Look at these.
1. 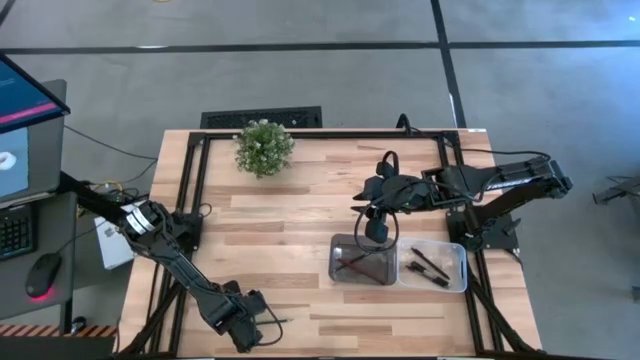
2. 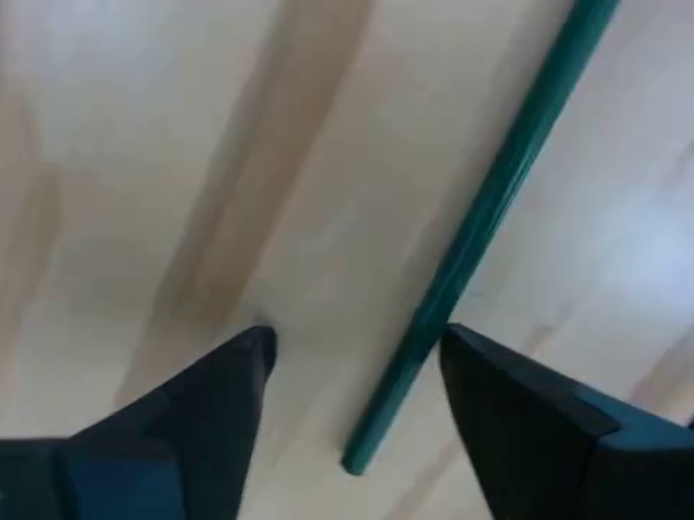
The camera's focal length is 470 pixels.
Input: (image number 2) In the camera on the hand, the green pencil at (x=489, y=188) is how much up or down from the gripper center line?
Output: Up 0.039 m
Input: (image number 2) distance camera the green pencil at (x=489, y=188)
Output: Roughly 0.089 m
